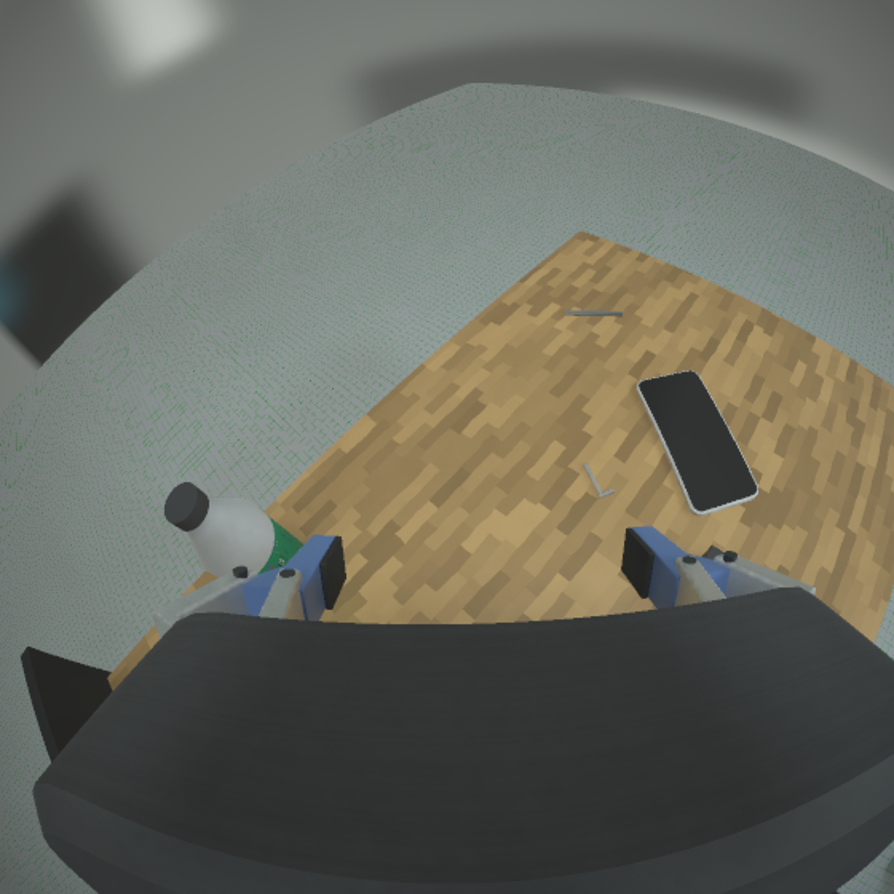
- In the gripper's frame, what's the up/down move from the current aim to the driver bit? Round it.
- Up: 12 centimeters.
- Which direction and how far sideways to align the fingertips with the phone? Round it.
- Right: 22 centimeters.
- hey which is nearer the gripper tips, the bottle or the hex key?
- The bottle.
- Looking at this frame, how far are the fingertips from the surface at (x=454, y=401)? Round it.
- 35 centimeters.
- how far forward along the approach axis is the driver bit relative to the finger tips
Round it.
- 40 centimeters.
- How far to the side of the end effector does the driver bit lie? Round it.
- Right: 16 centimeters.
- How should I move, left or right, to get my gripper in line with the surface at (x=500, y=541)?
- Right.
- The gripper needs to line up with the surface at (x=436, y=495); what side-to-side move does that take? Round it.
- Left: 3 centimeters.
